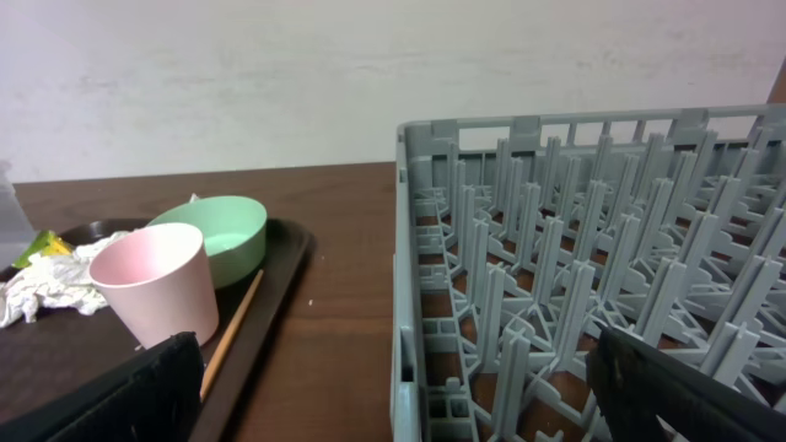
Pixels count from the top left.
- If the wrist camera were remounted upside down, on which side of the pink cup would the gripper show up in its photos, right or left?
= left
- If arms enter from the left and right edges of the photo and the nearer arm always does the grasp, should the left arm take the pink cup?
= yes
